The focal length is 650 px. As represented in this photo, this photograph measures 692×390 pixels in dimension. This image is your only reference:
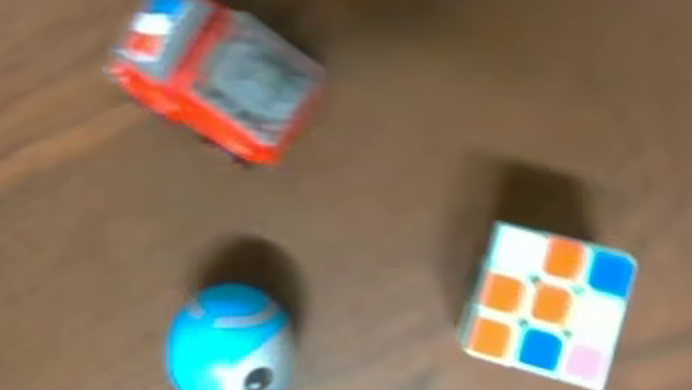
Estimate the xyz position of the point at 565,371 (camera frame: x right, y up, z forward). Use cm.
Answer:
(8.8, -7.1, 26.0)

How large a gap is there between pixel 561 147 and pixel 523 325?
0.105m

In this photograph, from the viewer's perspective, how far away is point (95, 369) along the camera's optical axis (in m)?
0.336

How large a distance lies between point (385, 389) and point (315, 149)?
0.127 meters

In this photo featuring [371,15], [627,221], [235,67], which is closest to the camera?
[235,67]

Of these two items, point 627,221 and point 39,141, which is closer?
point 627,221

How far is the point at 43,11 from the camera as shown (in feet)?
1.188

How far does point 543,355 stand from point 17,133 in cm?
29.6

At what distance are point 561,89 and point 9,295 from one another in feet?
1.020

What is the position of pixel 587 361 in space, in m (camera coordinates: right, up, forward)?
(0.097, -0.067, 0.260)

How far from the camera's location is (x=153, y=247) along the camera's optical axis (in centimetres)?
34.1

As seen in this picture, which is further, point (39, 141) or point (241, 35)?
point (39, 141)

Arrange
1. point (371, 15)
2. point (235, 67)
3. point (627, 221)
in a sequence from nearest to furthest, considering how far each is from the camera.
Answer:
point (235, 67)
point (627, 221)
point (371, 15)

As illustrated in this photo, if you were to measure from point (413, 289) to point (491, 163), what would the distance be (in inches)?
2.91

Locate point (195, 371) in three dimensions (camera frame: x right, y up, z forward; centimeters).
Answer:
(-6.6, -7.7, 27.8)

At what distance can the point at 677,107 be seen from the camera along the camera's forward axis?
324mm

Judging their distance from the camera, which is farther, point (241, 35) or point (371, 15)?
point (371, 15)

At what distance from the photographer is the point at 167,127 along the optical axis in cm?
34.8

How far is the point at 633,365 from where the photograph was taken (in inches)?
12.27

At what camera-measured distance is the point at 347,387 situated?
1.060 ft

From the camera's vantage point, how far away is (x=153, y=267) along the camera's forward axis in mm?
340

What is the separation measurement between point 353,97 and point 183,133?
0.092 meters

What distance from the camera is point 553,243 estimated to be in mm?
266
